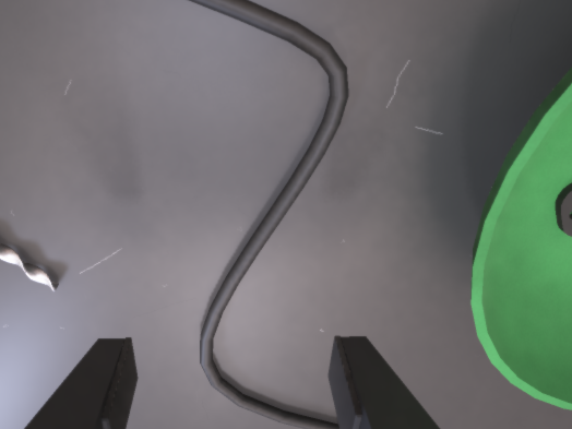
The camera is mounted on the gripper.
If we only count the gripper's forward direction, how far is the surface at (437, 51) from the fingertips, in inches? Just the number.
1.6
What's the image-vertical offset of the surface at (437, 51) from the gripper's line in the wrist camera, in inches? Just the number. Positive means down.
-3.0
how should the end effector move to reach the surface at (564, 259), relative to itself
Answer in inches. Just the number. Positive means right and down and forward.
+4.8, -0.1, +1.5
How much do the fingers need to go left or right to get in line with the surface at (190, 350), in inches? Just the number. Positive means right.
-0.7
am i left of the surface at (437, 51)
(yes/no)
yes
